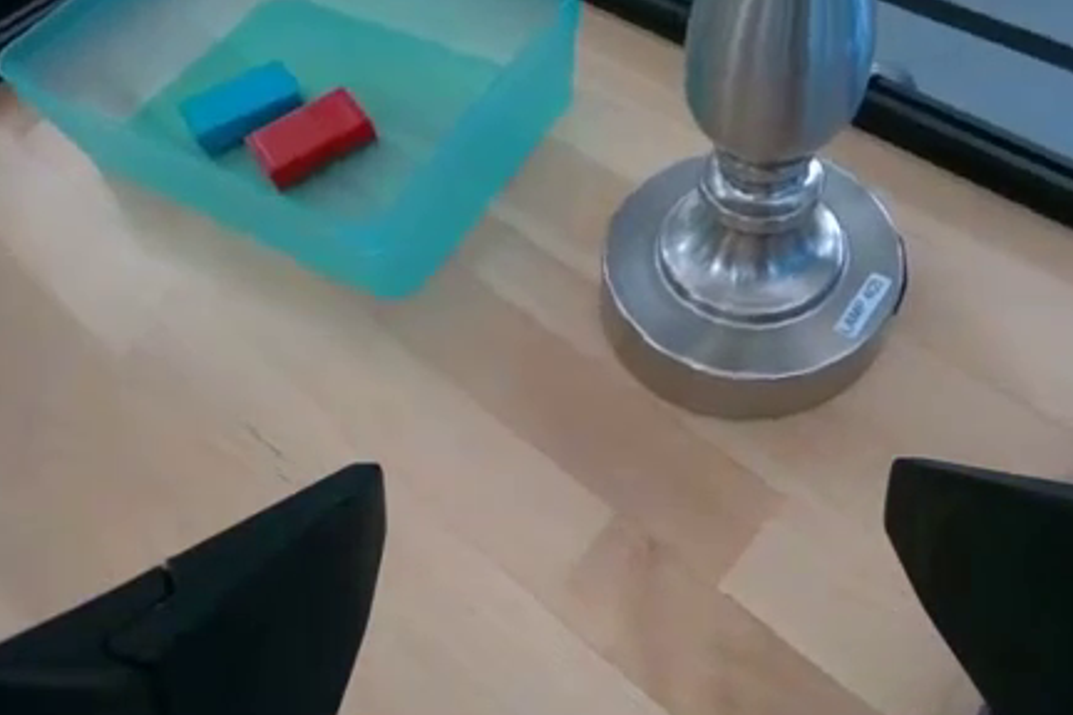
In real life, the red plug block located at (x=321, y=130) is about 6.2 centimetres long.
